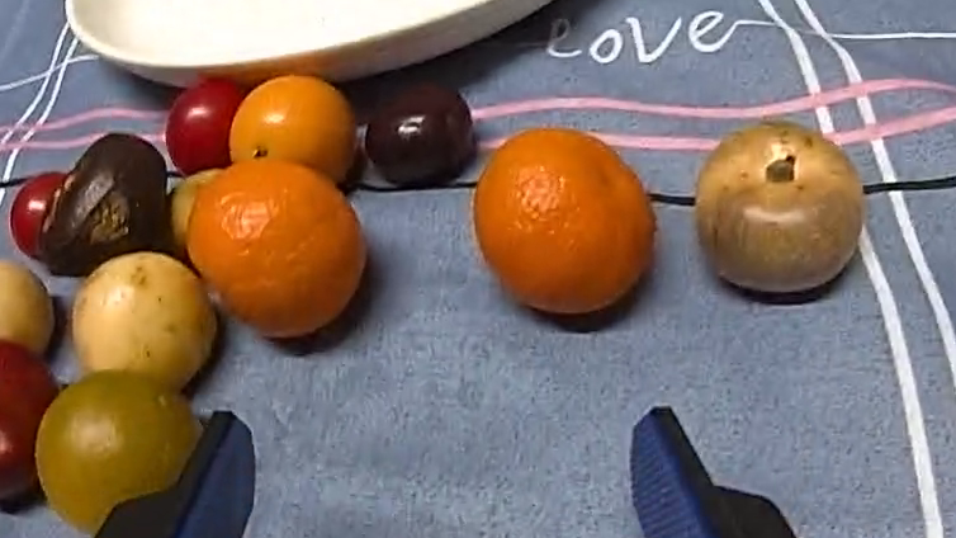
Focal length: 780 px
Would the pebbly-skinned orange at x=274, y=246 mostly fit inside a crop of the image's right half? Answer: No
Suppose the dull green-yellow round fruit at x=116, y=442 and the pebbly-skinned orange at x=274, y=246 swapped spots. In the image, which side of the pebbly-skinned orange at x=274, y=246 would the dull green-yellow round fruit at x=116, y=442 then be on: right or left? Answer: Right
A hand reaching in from which edge of the photo is less likely to knock the white oval ceramic plate at x=202, y=9, left or right? Answer: Right
